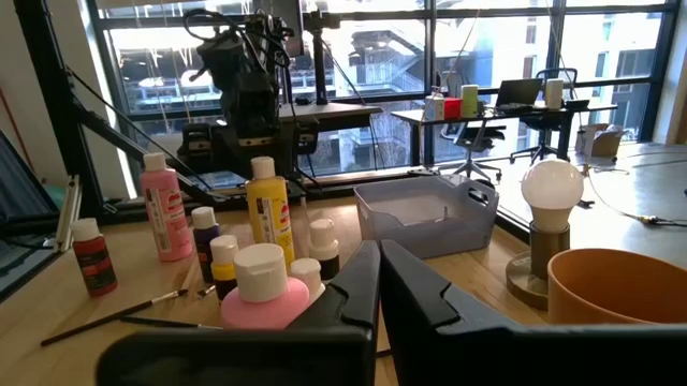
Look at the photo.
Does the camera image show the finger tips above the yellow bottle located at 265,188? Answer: No.
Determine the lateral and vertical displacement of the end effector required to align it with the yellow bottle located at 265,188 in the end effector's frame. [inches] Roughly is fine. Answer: Left 4 inches, down 3 inches.
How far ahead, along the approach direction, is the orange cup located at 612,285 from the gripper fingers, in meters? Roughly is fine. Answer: 0.12 meters.
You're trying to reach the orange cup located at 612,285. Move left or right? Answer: Right.
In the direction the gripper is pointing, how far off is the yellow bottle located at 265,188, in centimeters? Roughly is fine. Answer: 28 centimeters.
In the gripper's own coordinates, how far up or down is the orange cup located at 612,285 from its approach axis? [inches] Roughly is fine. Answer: Down 4 inches.
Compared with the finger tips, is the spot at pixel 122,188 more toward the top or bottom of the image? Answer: Top.
